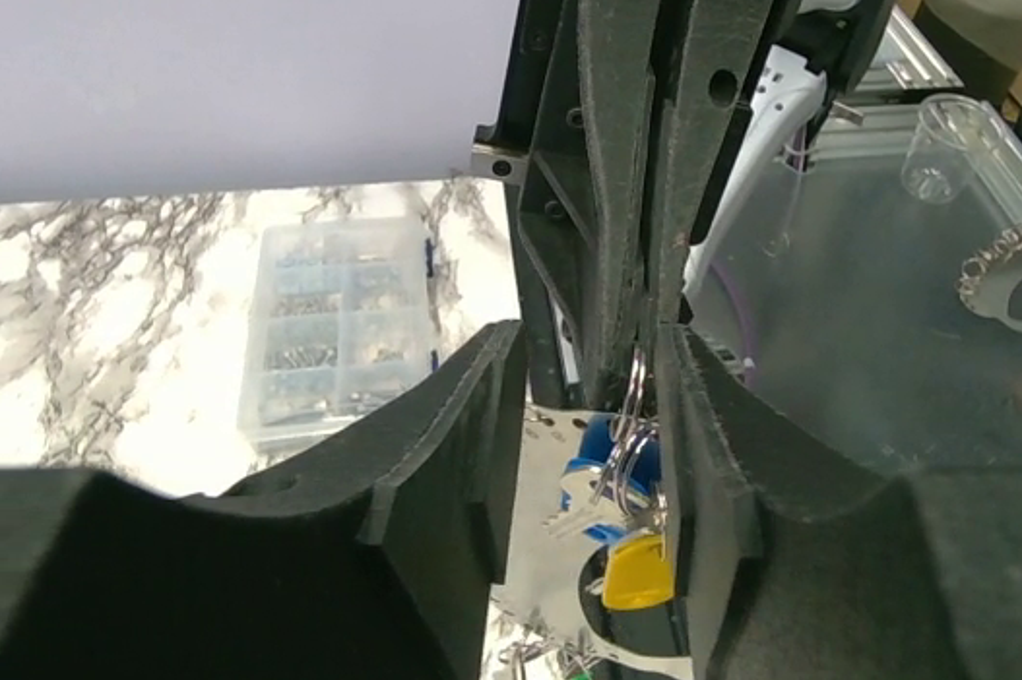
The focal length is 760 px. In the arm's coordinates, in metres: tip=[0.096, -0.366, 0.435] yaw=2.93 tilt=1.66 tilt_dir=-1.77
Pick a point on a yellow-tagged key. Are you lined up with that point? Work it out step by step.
Yellow-tagged key: pixel (638, 584)
Going straight down, the gripper lands at: (583, 422)
Error right in the image: about 0.017 m
Error up in the image: about -0.019 m
Image right, in the arm's axes = (cos(yaw), sin(yaw)) = (cos(2.93), sin(2.93)) = (-0.978, 0.210)
Image up, in the arm's axes = (-sin(yaw), cos(yaw)) = (-0.210, -0.978)
Move = error right * image right + error up * image up = 0.017 * (-0.978, 0.210) + (-0.019) * (-0.210, -0.978) = (-0.013, 0.022) m
Goal = tip + move = (0.096, -0.366) + (-0.013, 0.022) = (0.083, -0.344) m
Length of the move = sqrt((-0.013)^2 + 0.022^2) = 0.026 m
Lined up (within 0.02 m)? 0.026 >= 0.02, so no
